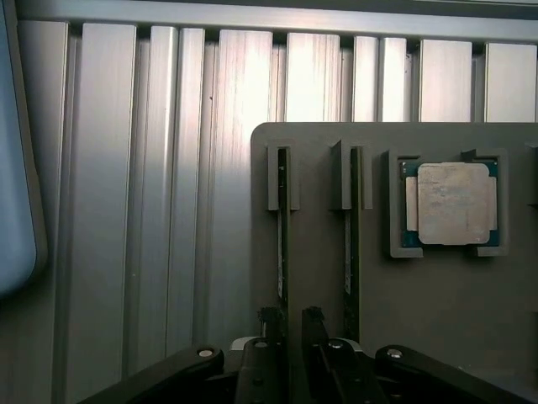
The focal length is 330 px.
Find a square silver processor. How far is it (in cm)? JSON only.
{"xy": [455, 189], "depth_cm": 17.3}
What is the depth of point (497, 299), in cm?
18.6
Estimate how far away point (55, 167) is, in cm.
19.0
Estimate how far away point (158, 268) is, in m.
0.191
